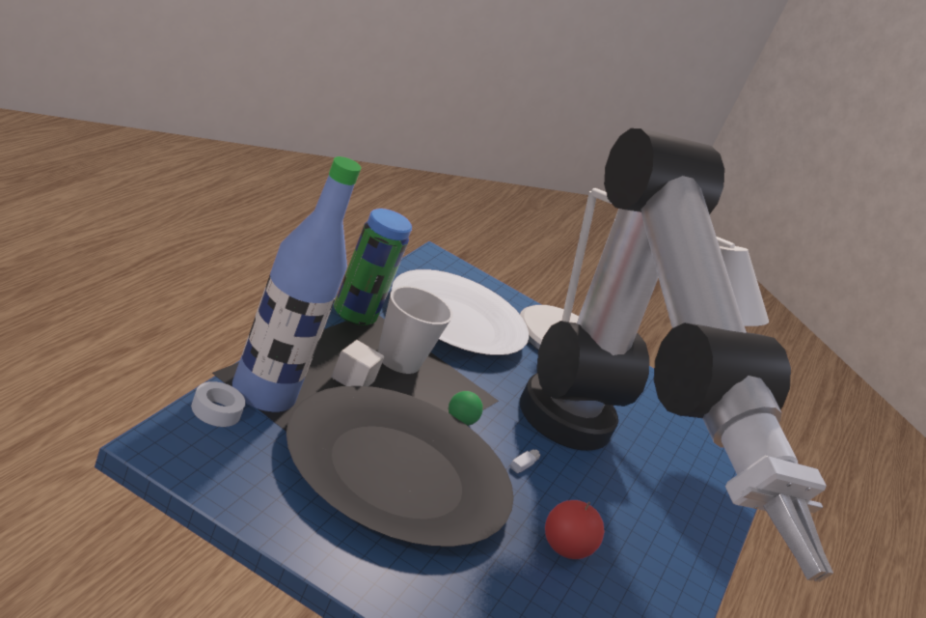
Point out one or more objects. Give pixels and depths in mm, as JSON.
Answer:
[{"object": "ball", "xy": [466, 407], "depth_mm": 1454}]

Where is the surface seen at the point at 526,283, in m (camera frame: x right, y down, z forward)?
(0.218, -0.088, 4.135)

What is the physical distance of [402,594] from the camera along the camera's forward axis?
3.886 ft

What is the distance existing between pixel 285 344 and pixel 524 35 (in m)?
3.370

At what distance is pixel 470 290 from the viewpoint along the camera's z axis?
69.56 inches

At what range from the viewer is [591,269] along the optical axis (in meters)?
4.447

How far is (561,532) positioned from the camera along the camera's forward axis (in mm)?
1304

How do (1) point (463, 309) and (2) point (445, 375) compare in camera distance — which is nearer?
(2) point (445, 375)

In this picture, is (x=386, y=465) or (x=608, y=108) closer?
(x=386, y=465)

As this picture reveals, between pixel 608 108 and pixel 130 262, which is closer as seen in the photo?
pixel 130 262

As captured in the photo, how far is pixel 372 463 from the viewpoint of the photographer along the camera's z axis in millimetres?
1339

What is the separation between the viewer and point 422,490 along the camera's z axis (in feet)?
4.370

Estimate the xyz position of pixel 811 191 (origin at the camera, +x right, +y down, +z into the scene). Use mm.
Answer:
(1393, -468, 4794)

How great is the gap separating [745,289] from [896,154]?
3.243m

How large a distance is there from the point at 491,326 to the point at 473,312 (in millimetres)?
37

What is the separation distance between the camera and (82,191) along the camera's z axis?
3525mm

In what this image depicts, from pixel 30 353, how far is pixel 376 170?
191.8 centimetres

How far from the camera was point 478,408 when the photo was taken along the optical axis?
1461 mm
